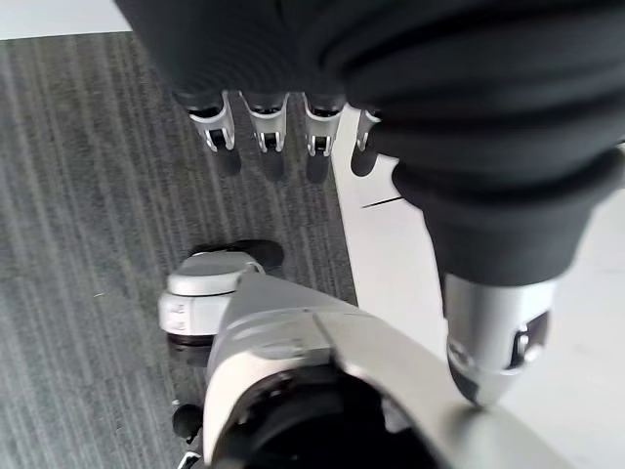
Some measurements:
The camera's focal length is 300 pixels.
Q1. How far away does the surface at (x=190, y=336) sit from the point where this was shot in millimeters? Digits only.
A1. 278

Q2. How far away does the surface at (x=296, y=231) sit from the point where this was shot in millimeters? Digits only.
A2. 680

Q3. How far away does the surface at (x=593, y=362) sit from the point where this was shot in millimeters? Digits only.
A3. 288

